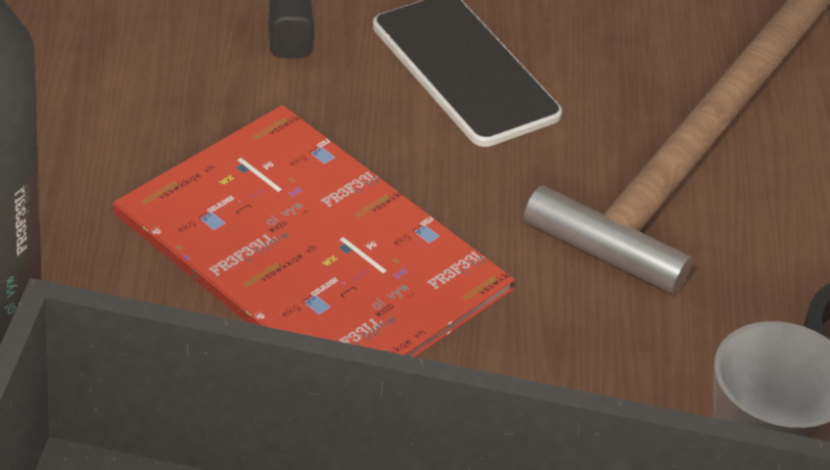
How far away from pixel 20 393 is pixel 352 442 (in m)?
0.189

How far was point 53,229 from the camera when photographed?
5.002ft

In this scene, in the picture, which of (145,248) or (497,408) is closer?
(497,408)

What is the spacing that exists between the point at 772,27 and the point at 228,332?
0.563 m

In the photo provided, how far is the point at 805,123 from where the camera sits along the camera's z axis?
1.664 meters

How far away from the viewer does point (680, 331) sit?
1.509 metres

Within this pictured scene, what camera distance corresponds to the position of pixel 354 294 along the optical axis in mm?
1493

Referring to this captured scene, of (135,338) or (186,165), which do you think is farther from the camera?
(186,165)

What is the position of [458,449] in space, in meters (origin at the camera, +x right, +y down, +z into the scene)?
(0.024, 0.120, 1.336)

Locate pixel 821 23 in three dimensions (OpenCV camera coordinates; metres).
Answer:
(0.297, -0.155, 1.747)

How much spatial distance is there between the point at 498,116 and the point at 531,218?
107 mm

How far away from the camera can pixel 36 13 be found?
1.676 meters

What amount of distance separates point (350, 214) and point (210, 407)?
0.234 m

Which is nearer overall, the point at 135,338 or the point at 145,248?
the point at 135,338

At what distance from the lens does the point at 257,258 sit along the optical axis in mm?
1509

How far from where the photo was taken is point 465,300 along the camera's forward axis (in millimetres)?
1498

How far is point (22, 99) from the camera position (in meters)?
1.285
